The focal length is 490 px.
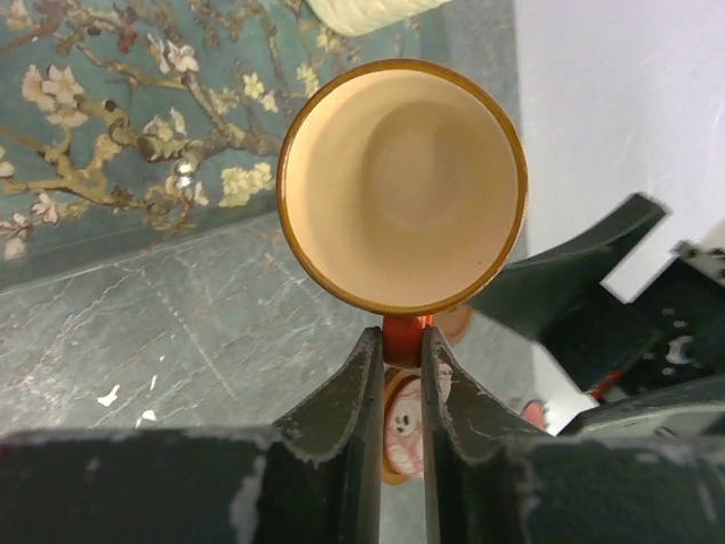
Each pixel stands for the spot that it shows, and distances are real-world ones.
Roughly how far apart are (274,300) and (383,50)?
0.748ft

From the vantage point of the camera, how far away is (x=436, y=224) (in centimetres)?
13.8

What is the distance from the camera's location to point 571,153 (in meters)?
0.672

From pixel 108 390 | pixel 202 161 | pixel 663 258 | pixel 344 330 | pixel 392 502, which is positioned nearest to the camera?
pixel 108 390

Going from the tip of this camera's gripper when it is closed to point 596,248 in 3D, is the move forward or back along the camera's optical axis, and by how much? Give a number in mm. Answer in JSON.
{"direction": "forward", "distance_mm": 90}

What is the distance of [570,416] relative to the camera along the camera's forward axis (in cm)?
79.2

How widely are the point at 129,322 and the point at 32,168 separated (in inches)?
3.27

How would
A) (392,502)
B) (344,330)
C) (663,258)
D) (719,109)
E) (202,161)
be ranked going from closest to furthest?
(202,161) < (344,330) < (392,502) < (719,109) < (663,258)

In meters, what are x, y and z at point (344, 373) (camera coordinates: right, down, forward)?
(-0.003, 0.021, 0.104)

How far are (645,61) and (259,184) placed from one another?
54.6 centimetres

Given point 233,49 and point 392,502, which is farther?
point 392,502

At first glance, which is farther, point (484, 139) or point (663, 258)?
point (663, 258)

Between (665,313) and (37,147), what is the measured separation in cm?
30.2

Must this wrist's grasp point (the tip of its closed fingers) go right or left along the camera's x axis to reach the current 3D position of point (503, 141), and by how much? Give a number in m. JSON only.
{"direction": "right", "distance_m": 0.024}

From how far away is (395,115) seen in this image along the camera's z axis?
13.1 cm

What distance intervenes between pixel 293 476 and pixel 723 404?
0.589 ft

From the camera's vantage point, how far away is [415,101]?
12.8cm

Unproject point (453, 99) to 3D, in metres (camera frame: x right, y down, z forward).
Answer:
(0.024, -0.045, 0.125)

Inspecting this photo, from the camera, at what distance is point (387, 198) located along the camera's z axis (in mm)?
141

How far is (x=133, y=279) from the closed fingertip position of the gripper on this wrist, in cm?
17.1

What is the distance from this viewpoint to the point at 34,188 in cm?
22.1

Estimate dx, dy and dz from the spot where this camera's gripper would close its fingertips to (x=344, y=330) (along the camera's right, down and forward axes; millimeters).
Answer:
(-25, 27, 245)

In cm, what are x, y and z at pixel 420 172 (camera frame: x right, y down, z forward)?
(1.7, -2.8, 13.7)

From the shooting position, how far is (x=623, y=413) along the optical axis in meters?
0.157

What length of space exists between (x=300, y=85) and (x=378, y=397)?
290 mm

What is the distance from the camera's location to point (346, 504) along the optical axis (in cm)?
5.4

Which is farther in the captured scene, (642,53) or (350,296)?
(642,53)
